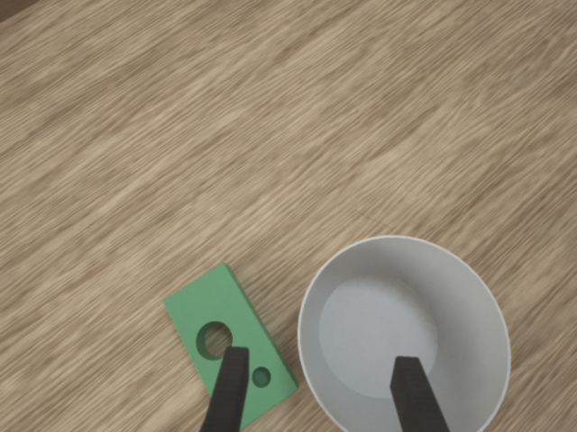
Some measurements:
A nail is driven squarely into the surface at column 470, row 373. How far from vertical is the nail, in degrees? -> approx. 79 deg
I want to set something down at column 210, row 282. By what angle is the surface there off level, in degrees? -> approx. 0 deg
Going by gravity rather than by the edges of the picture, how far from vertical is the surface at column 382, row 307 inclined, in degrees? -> approx. 90 deg
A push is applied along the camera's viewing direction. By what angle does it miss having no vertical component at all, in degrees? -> approx. 72 deg
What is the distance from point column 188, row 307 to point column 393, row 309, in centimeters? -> approx. 14.9 cm
